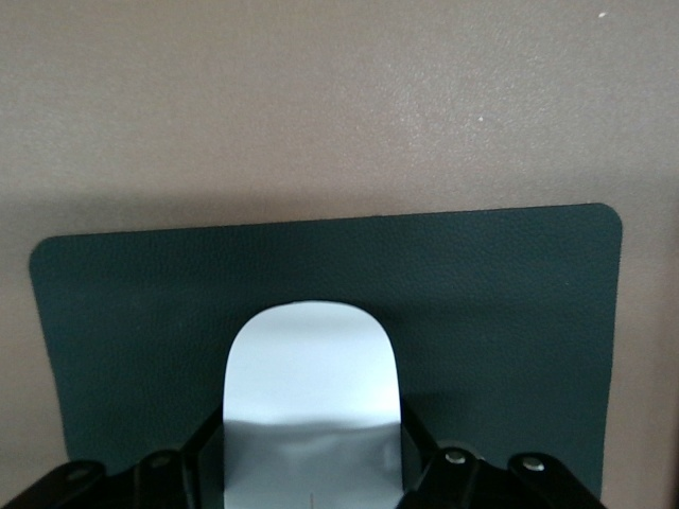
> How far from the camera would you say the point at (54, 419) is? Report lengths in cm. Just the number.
15.0
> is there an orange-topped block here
no
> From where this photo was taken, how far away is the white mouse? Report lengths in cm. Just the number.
13.7
